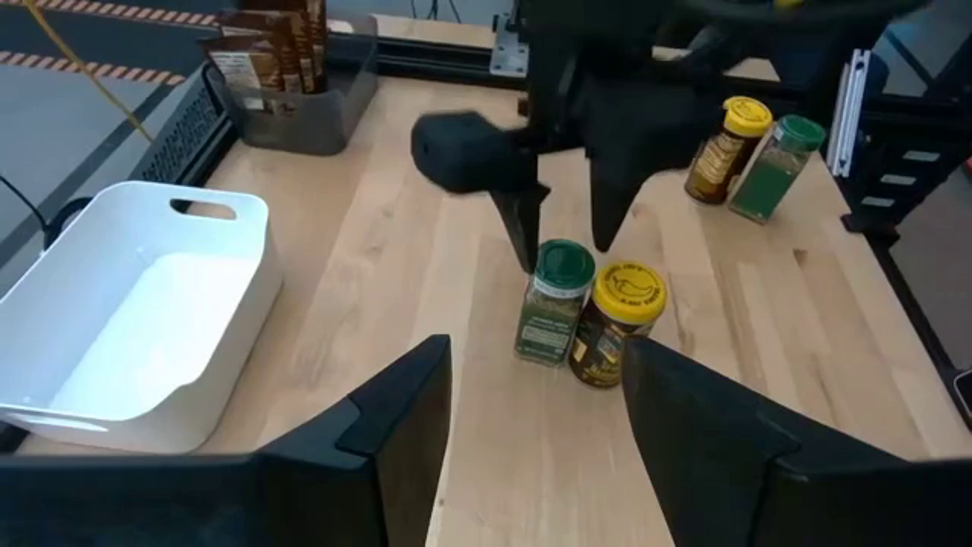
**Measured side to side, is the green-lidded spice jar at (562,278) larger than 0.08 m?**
no

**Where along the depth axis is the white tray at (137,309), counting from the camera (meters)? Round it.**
0.41 m

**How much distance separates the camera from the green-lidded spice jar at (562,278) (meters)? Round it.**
0.33 m

